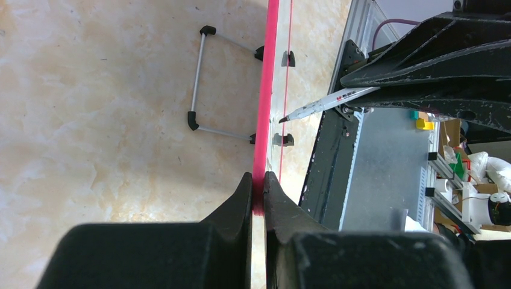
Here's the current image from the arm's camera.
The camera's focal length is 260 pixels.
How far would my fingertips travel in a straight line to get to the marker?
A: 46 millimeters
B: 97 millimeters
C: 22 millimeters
B
